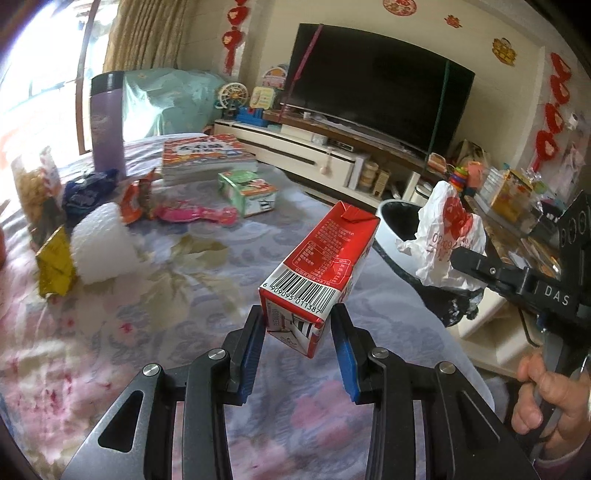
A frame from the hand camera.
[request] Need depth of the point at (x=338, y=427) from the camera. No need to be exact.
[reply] 119 millimeters.
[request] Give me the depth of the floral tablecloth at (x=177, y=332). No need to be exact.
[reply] 147 millimeters.
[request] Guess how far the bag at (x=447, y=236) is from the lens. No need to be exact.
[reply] 154 millimeters.
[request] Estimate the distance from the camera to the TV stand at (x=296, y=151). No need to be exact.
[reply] 1386 millimeters.
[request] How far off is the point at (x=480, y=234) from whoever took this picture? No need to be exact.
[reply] 144 millimeters.
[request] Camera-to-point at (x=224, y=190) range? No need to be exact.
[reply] 302 millimeters.
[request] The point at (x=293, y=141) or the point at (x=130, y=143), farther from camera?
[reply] The point at (x=293, y=141).
